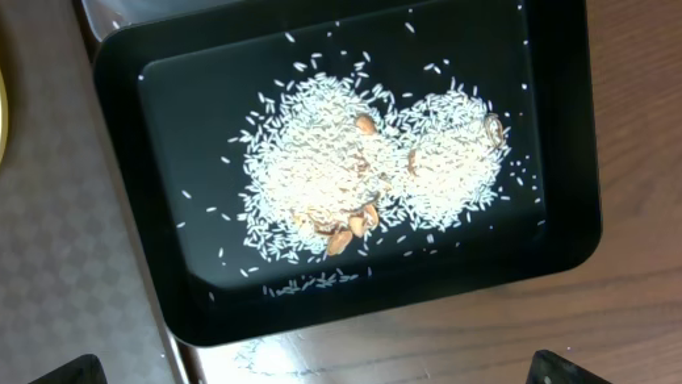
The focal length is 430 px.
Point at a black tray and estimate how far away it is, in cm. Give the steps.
Location: (187, 66)
Opposite edges: (129, 195), (590, 96)
Size in the image = sqrt((590 - 129)**2 + (195 - 96)**2) = 472 px
Real size ~ 27.9 cm
Depth = focal length * real size / size in the image = 430 * 27.9 / 472 = 25.4 cm
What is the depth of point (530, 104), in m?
0.278
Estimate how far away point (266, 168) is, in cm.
27.9
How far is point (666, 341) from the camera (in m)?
0.319
